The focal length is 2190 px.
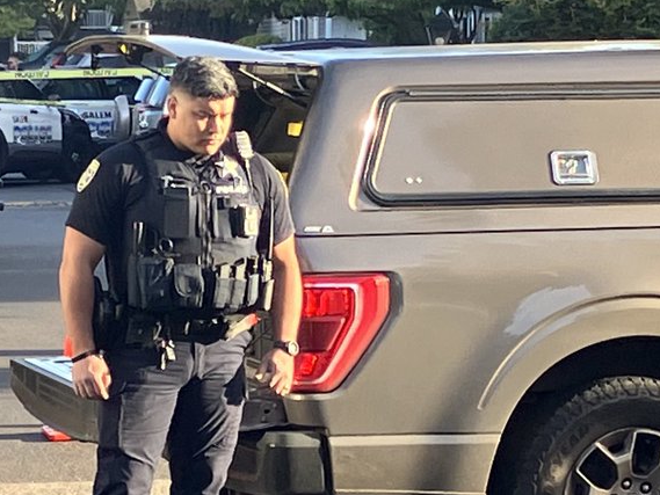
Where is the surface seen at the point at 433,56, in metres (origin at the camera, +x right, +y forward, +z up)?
(0.33, 7.00, 0.61)

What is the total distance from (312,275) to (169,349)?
1.78 feet

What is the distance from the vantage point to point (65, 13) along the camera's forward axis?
6162 centimetres

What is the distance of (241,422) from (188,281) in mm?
785

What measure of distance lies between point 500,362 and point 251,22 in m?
49.5

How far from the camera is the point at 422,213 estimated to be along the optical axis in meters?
6.81

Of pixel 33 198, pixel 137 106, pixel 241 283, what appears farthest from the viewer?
pixel 33 198

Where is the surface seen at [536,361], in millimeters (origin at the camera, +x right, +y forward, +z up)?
(645, 6826, -355)

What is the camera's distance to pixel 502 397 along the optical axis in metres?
6.83

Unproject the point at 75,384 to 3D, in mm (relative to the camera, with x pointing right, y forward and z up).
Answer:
(-747, 6416, -402)

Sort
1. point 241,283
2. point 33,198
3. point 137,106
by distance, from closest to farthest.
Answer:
1. point 241,283
2. point 137,106
3. point 33,198

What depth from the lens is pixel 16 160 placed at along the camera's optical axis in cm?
2816

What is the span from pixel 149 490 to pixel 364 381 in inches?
29.2

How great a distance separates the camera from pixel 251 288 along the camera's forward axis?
252 inches

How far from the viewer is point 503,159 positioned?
693cm

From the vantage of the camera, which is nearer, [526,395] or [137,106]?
[526,395]

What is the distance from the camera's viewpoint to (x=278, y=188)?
6.53m

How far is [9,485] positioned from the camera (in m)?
9.00

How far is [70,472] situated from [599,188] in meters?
3.40

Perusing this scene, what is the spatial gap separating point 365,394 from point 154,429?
683 millimetres

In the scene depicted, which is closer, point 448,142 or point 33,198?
point 448,142

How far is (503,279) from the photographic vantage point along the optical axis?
268 inches

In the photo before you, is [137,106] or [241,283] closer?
[241,283]
